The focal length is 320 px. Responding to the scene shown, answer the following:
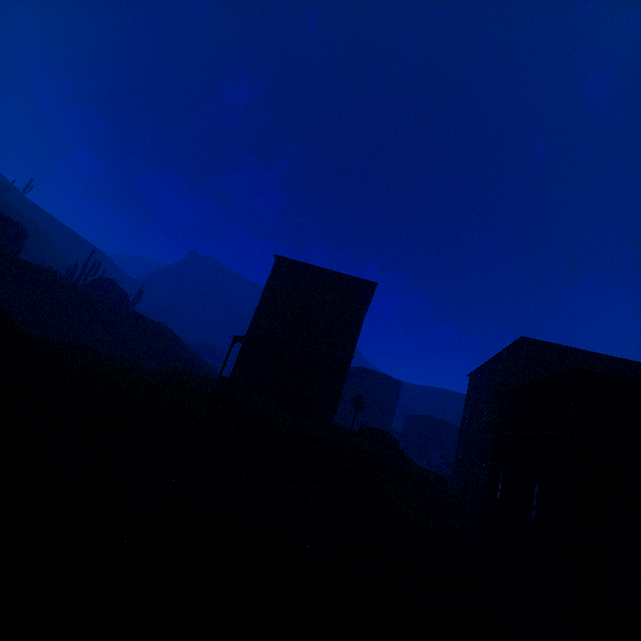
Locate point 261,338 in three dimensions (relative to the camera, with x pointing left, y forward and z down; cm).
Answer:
(437, 2391, 131)

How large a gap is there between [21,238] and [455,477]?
49.6 m

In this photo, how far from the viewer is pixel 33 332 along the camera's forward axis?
22953 millimetres

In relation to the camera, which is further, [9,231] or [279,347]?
[9,231]

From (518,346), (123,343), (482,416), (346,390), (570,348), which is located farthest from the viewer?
(346,390)

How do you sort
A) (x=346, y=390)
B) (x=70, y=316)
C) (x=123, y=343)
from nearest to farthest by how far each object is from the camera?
1. (x=70, y=316)
2. (x=123, y=343)
3. (x=346, y=390)

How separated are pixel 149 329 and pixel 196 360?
24.0ft

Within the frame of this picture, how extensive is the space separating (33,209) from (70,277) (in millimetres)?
48497

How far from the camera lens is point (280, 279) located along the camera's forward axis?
25188 millimetres

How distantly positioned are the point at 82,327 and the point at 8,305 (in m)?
5.72

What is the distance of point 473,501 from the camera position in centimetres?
2238

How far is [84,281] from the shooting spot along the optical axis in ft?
139

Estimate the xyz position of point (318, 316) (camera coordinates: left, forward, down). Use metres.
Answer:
(0.11, 24.27, -0.27)

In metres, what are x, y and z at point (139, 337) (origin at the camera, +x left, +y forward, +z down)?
(19.37, 34.34, 1.77)

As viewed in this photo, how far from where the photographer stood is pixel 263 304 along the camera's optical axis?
2462 centimetres

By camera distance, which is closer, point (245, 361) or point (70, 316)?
point (245, 361)

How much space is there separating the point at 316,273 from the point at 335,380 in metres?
8.37

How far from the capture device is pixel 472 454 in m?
25.1

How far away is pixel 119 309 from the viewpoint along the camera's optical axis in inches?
1404

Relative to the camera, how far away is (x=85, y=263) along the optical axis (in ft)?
141

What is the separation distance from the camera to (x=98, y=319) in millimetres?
31312

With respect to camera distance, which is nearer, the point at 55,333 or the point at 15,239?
the point at 55,333

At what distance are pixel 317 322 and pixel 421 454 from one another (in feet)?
120
